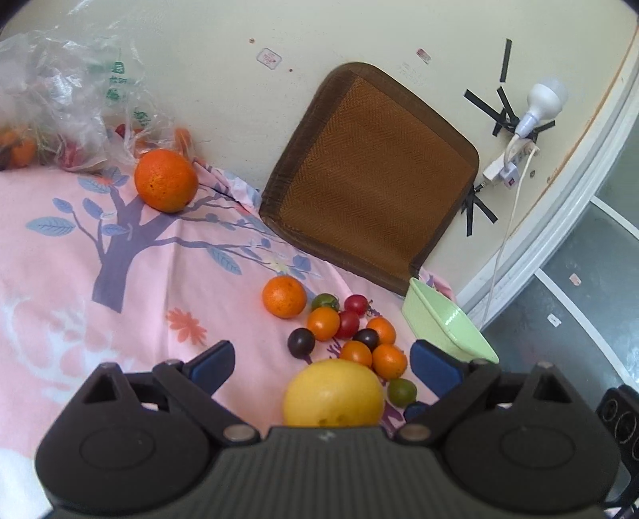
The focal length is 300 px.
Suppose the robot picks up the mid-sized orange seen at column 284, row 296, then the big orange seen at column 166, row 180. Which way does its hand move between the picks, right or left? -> left
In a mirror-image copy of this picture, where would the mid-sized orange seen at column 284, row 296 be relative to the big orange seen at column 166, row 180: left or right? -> left
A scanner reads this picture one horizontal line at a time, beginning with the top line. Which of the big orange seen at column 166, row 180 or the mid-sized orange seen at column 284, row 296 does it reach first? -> the big orange
